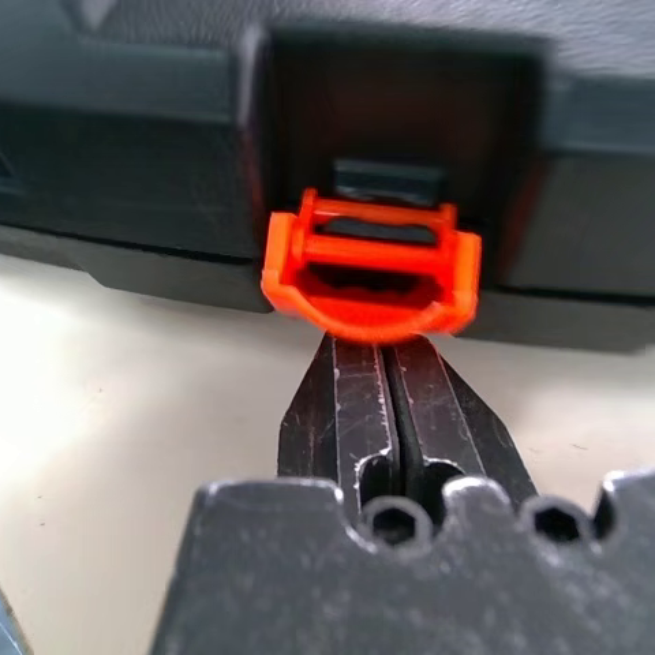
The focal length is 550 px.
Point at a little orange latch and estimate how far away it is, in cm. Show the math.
Pixel: (370, 266)
Endpoints: (263, 257), (477, 281)
Span in the image = √((477 − 263)² + (281 − 257)²) = 215 px
True span ≈ 2.8 cm
Distance from the camera = focal length × true span / span in the image = 550 × 2.8 / 215 = 7.2 cm
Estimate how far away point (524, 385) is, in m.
0.107
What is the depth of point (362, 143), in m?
0.073
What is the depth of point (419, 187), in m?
0.074
